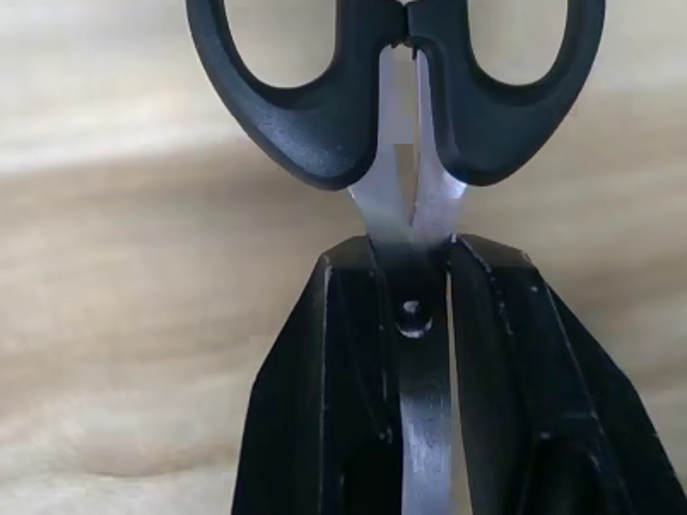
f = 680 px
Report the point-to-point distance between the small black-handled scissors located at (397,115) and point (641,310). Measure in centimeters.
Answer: 10.5 cm
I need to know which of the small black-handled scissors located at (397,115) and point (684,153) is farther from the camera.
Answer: point (684,153)
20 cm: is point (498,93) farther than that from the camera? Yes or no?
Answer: no
